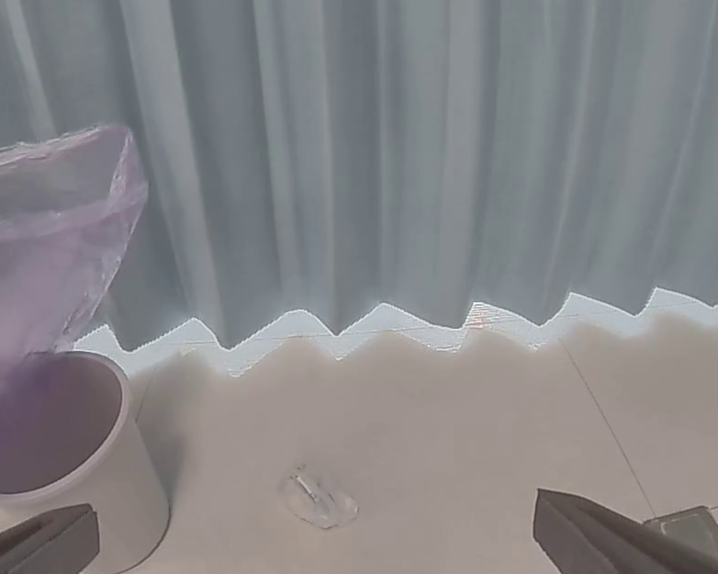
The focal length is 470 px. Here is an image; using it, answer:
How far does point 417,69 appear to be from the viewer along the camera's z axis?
0.673m

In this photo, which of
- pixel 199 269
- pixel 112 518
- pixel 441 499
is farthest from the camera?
pixel 199 269

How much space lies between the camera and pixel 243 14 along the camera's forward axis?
633 mm

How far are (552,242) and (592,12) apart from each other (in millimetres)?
386

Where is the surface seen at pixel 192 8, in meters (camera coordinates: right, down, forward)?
(-0.228, -0.390, 0.587)

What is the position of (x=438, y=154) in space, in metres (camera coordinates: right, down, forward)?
(0.128, -0.208, 0.744)

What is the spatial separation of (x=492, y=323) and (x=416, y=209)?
31.4cm

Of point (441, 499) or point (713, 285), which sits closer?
point (441, 499)

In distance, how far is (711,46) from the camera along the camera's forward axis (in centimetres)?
65.5

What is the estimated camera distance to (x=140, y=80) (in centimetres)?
65.4

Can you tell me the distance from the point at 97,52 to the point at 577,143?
765 millimetres

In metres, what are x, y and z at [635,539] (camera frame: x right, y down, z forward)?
(0.048, 0.043, 0.070)

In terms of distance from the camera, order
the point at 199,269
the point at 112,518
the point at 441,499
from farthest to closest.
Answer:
1. the point at 199,269
2. the point at 441,499
3. the point at 112,518

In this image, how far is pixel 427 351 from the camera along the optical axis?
918 mm

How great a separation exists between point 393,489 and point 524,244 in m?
0.478

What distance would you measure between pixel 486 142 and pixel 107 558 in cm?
79.1

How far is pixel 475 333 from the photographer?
0.953 metres

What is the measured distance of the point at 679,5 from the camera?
2.019 feet

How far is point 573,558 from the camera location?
0.085 m

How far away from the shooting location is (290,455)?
2.374ft

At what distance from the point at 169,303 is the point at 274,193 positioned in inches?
12.50

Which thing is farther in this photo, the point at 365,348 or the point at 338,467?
the point at 365,348

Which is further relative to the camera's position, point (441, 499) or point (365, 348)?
point (365, 348)
